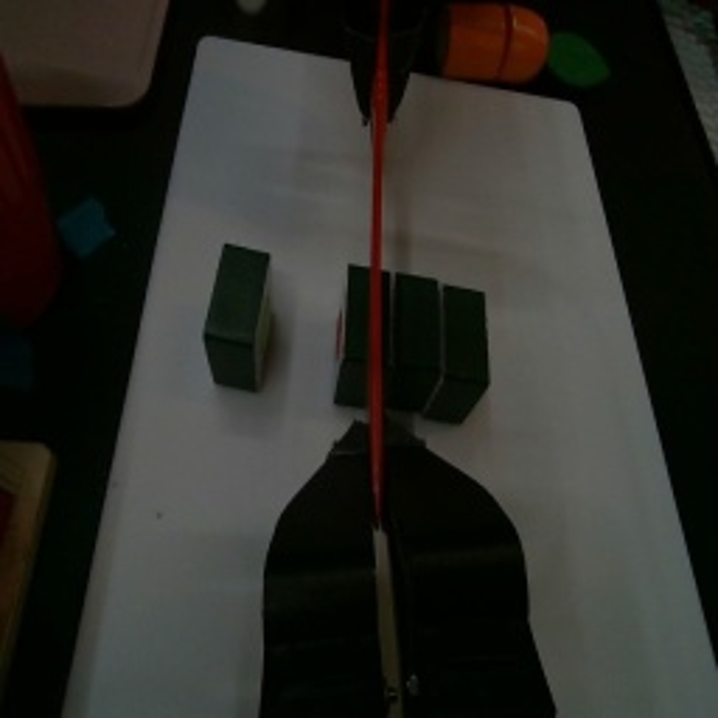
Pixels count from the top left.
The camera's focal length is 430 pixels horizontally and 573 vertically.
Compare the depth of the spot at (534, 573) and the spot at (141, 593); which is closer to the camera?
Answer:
The spot at (141, 593).
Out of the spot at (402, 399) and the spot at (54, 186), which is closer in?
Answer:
The spot at (402, 399).
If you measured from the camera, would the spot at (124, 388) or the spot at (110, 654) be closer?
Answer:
The spot at (110, 654).
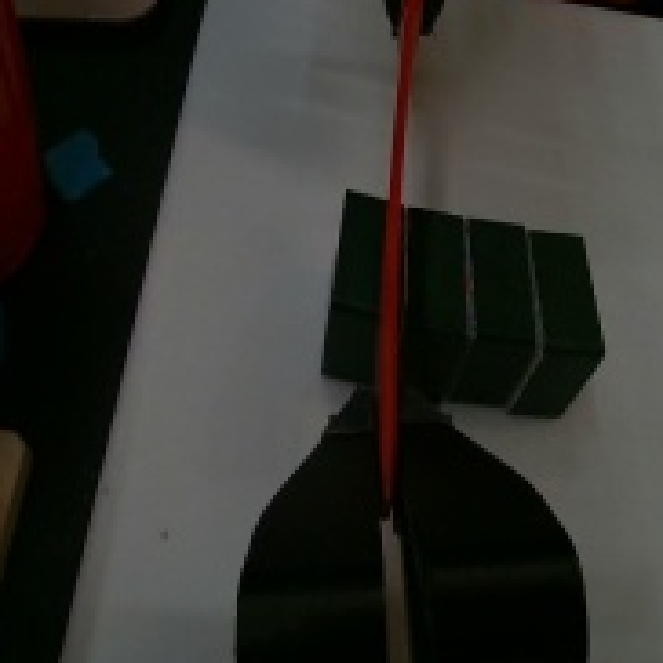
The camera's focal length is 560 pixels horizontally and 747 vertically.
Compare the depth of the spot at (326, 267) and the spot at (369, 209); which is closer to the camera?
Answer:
The spot at (369, 209).
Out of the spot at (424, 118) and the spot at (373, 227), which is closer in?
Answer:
The spot at (373, 227).
